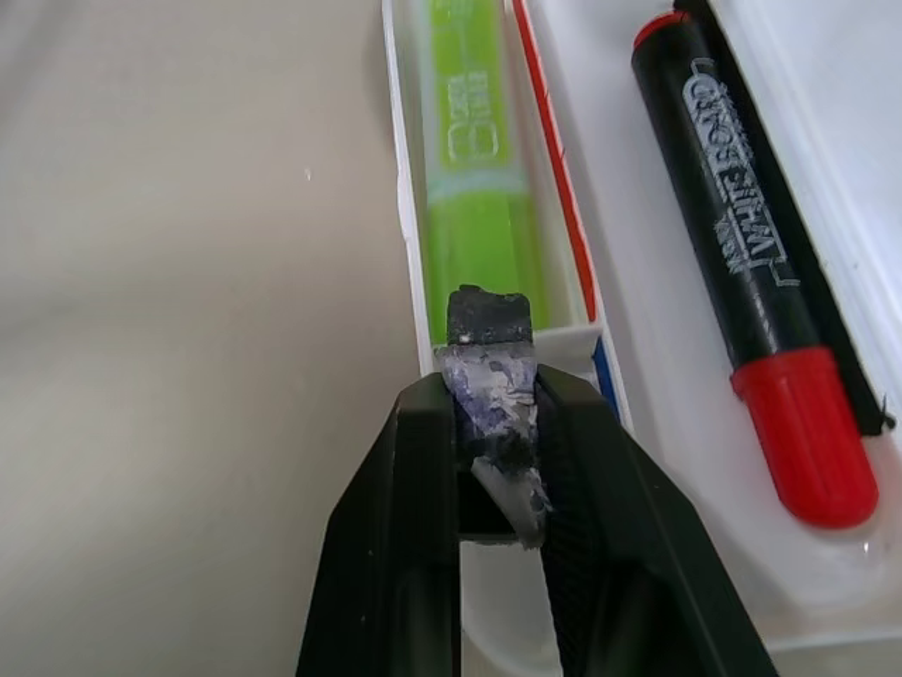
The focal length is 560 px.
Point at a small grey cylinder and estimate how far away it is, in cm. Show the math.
Location: (489, 382)
Opposite edges: (477, 287), (506, 518)
Span in the image = sqrt((506 - 477)**2 + (518 - 287)**2) = 233 px
Real span ~ 3.8 cm
Distance = focal length * real span / span in the image = 560 * 3.8 / 233 = 9.1 cm
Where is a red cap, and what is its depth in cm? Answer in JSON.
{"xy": [797, 425], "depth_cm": 10.5}
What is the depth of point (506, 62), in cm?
14.5
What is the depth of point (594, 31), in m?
0.154
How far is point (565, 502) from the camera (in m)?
0.068
